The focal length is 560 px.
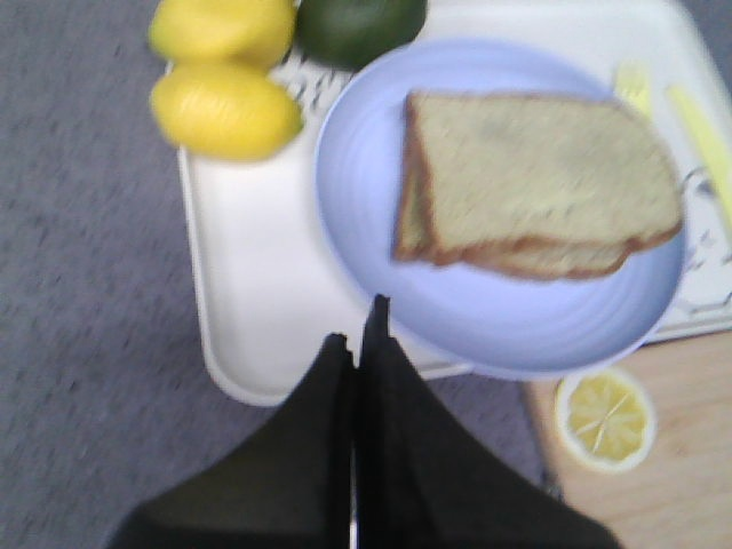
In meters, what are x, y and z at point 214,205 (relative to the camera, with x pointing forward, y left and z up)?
(0.329, 0.089, 0.026)

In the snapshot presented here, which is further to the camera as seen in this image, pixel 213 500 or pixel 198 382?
pixel 198 382

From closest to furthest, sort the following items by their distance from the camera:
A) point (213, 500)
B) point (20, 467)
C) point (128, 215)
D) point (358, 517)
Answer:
point (213, 500), point (358, 517), point (20, 467), point (128, 215)

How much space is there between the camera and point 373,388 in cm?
10.3

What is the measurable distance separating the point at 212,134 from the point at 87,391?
148mm

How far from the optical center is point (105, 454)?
285 mm

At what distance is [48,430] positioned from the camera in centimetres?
28.4

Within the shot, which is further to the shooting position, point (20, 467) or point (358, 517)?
point (20, 467)

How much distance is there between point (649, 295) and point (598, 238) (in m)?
0.070

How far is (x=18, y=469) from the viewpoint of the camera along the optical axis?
0.277 meters

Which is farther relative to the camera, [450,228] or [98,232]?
[98,232]

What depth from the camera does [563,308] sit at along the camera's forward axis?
0.331 m

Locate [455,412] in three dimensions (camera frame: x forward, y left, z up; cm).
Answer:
(31.6, -5.0, -9.2)

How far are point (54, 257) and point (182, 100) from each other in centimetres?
11.3

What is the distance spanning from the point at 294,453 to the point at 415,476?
16 millimetres

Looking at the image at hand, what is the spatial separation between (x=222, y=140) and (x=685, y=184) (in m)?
0.306

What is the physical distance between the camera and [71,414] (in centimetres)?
28.8

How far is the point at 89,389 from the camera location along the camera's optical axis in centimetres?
29.3

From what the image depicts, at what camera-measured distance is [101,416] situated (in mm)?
289

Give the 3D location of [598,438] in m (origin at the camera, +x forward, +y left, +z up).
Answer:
(0.306, -0.125, -0.102)

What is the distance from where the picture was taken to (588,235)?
0.282 meters

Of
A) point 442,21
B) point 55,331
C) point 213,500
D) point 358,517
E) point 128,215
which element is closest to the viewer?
point 213,500

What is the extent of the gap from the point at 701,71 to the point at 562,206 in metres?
0.223
